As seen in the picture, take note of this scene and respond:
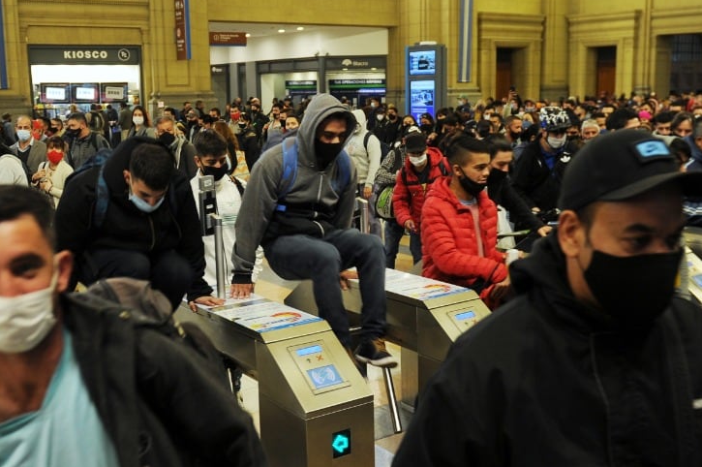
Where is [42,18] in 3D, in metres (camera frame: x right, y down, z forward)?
(-7.65, -5.31, 20.74)

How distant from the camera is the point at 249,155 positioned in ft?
48.7

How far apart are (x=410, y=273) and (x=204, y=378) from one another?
3.79 m

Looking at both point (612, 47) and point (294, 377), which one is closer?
point (294, 377)

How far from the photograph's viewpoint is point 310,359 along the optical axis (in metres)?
3.75

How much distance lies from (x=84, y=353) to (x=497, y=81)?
28.4 m

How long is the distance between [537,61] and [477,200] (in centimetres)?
2555

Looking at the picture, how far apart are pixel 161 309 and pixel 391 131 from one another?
13809mm

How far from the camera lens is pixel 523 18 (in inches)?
1120

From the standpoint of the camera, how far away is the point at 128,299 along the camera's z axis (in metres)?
2.18

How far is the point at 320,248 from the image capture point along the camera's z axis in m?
4.75

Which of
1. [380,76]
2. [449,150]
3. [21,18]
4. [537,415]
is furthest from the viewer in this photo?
[380,76]

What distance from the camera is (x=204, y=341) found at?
7.23 feet

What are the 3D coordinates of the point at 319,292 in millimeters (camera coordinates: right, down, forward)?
(-182, 333, 4747)

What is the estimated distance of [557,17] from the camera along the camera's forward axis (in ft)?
95.8

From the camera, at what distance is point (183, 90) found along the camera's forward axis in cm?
2229

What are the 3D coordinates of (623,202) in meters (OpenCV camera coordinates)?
(0.53, -0.06, 1.63)

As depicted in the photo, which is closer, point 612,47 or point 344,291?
point 344,291

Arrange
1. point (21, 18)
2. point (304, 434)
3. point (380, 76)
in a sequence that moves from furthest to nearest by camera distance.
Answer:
1. point (380, 76)
2. point (21, 18)
3. point (304, 434)

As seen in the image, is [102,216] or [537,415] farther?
[102,216]

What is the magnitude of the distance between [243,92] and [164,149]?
29.2 meters

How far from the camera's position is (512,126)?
10.6 metres

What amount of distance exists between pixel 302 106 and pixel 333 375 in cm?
1578
